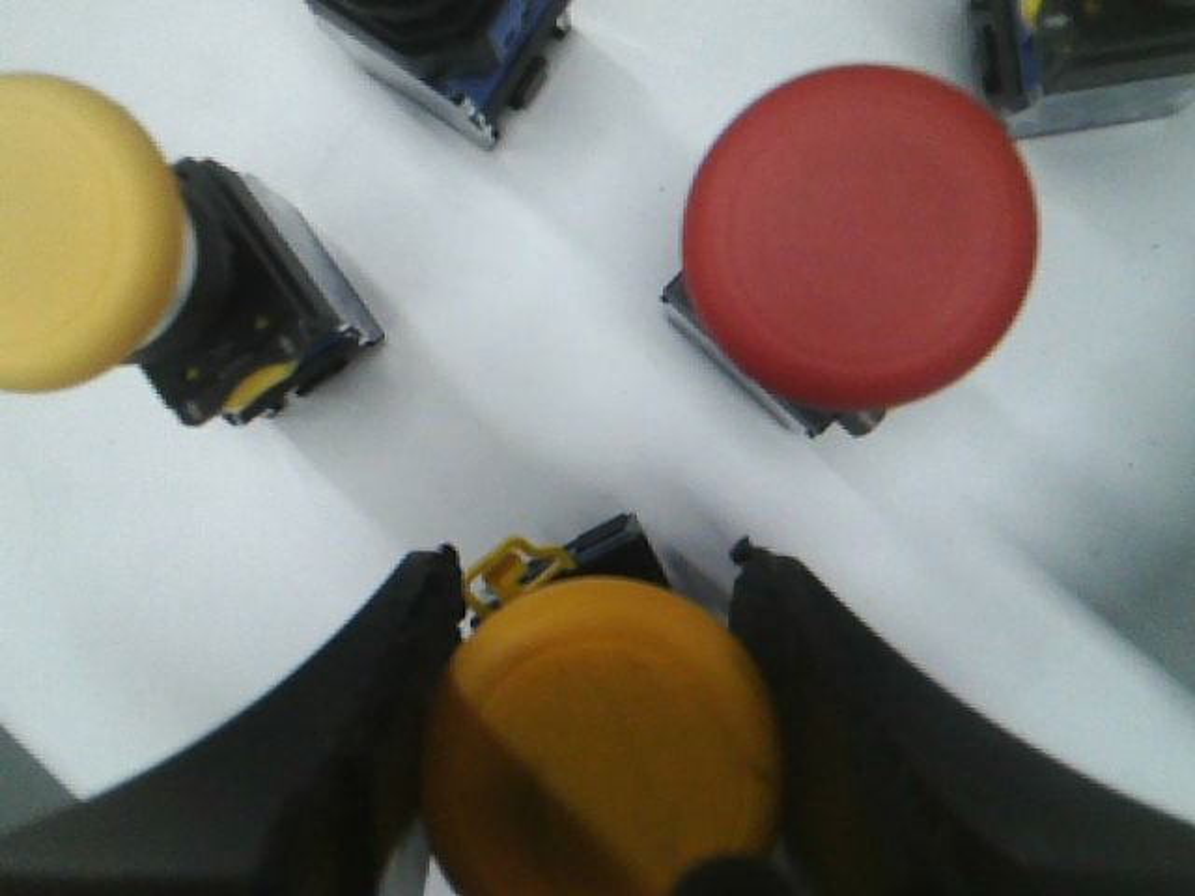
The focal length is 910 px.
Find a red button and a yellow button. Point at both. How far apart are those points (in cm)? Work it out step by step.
Red button: pixel (861, 215), depth ~ 10.0 cm
Yellow button: pixel (88, 187), depth ~ 10.7 cm
Gap across the image ~ 8.8 cm
Depth gap = 10.7 - 10.0 = 0.7 cm
Total distance = sqrt(gap across the image**2 + depth gap**2) = sqrt(8.8**2 + 0.7**2) = 8.8 cm
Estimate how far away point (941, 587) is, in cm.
17.0
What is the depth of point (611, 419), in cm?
17.7
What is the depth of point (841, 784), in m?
0.087
